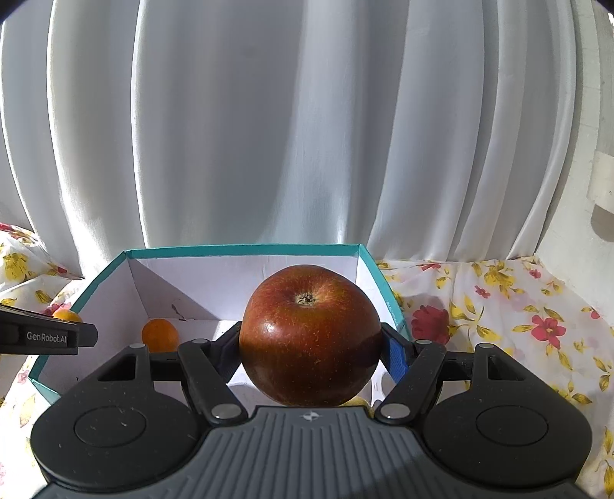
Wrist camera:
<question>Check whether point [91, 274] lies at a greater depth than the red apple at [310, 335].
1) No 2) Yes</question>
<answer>2</answer>
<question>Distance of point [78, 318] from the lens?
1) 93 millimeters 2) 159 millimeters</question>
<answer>2</answer>
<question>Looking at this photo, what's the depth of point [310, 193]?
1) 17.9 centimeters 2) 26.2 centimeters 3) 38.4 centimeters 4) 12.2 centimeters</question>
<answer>3</answer>
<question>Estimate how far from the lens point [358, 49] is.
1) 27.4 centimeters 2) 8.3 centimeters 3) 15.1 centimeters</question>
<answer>1</answer>
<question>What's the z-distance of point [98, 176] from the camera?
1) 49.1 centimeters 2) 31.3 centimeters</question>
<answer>2</answer>
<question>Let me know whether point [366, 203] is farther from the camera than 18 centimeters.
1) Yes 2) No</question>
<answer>1</answer>
